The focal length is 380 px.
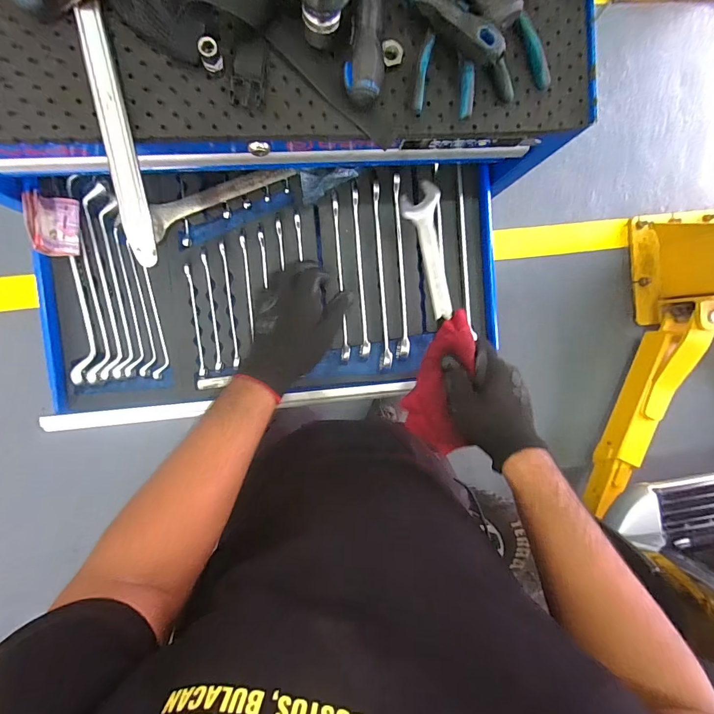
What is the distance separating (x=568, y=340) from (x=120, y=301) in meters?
1.438

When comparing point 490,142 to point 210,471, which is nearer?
point 210,471

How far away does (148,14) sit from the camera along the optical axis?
324 mm

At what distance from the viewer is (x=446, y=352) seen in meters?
0.422

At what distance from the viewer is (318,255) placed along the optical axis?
524mm

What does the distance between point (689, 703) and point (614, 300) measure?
4.526 ft

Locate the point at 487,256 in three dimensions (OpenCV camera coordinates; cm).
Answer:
(18.3, -14.1, 53.7)

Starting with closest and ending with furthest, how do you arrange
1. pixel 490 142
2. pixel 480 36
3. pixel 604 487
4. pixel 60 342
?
pixel 480 36 < pixel 490 142 < pixel 60 342 < pixel 604 487

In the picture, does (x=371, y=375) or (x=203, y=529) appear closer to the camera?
(x=203, y=529)

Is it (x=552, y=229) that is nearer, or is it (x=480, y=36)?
(x=480, y=36)

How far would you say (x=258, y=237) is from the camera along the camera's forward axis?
1.667 feet

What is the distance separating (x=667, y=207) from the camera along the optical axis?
143.7 cm

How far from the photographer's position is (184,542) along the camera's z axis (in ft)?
1.039

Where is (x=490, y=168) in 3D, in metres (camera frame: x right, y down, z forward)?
(0.186, -0.263, 0.533)

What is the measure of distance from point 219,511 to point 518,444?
0.292 metres

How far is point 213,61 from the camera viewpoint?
334 millimetres

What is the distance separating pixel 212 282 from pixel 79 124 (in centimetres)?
20.8

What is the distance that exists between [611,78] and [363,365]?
166.4 cm

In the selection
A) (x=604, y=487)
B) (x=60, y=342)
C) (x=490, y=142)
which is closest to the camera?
(x=490, y=142)

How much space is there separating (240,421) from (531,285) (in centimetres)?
131.4

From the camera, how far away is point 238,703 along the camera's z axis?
16.6 cm

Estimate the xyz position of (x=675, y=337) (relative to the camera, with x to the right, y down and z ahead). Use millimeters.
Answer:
(1069, -65, 1281)

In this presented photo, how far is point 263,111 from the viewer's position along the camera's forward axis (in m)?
0.354
